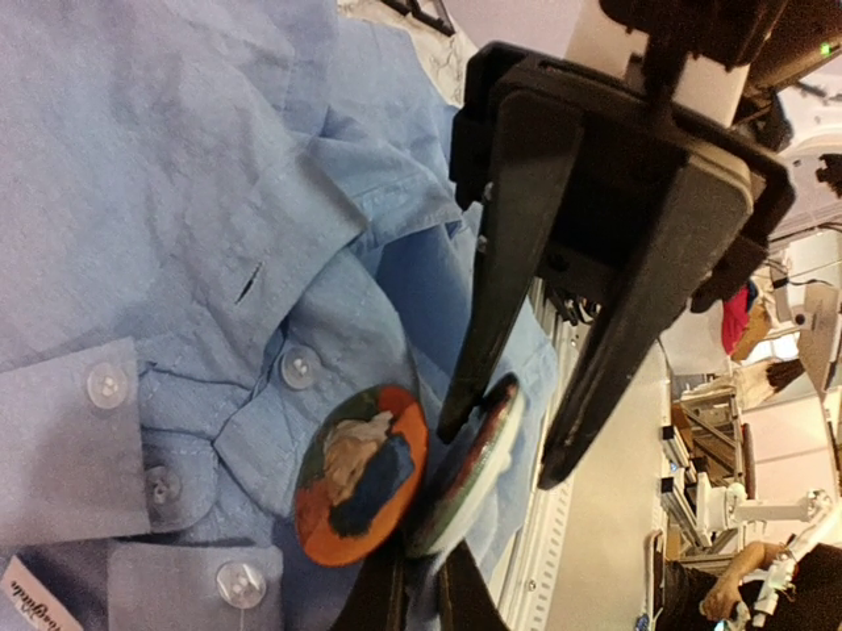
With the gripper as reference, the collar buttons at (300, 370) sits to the left.
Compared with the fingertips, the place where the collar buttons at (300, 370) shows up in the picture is higher.
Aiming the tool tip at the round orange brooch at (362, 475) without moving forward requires 12 millimeters left and 17 millimeters up.
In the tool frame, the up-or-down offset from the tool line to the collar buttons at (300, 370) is 21 millimeters up.
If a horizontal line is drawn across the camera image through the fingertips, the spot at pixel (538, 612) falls below it.
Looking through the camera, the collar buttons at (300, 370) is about 121 millimeters away.
